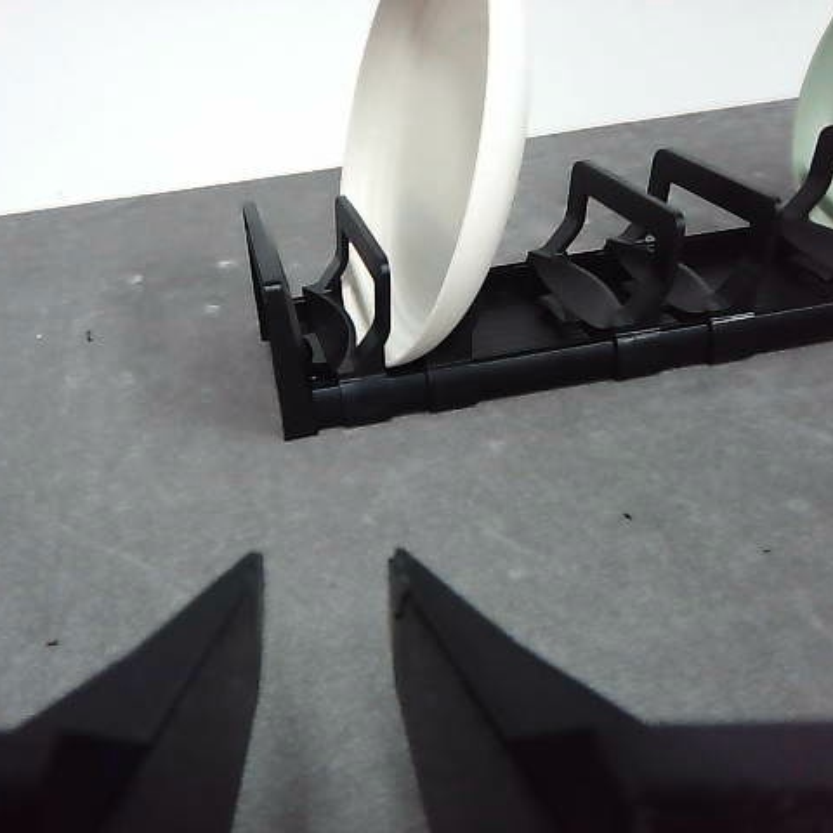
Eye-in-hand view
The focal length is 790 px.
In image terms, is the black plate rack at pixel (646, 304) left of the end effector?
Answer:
No.
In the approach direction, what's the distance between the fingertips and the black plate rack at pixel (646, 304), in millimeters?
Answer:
255 mm.
